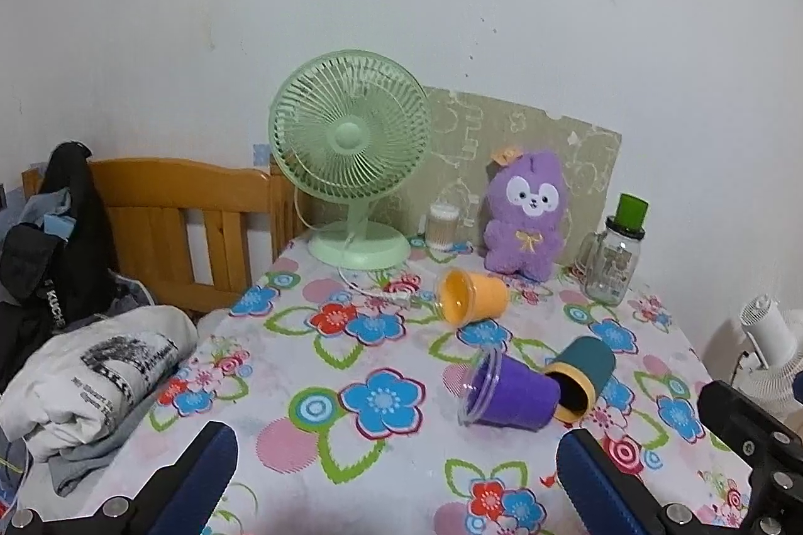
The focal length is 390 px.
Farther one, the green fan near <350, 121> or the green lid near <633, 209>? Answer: The green lid, I'd say.
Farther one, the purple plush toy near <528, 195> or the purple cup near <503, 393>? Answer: The purple plush toy, I'd say.
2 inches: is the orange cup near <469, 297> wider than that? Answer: Yes.
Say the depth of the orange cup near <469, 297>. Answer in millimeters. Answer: It's roughly 457 millimeters from the lens.
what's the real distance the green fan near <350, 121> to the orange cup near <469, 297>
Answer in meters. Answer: Approximately 0.26 meters.
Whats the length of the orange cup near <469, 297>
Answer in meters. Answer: I'd put the orange cup near <469, 297> at 0.09 meters.
